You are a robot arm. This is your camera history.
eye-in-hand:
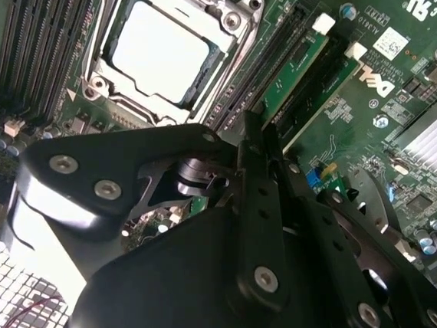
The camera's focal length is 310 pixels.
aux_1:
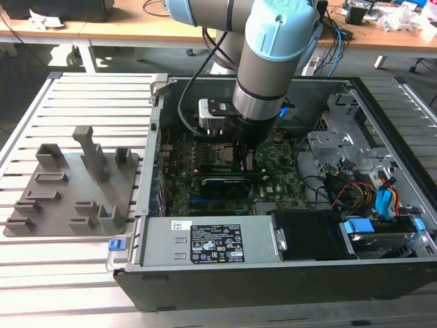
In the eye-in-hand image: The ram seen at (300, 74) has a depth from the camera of 5.6 inches.
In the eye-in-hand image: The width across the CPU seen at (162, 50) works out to 1.7 inches.
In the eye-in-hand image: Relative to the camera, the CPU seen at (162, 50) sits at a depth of 6.2 inches.
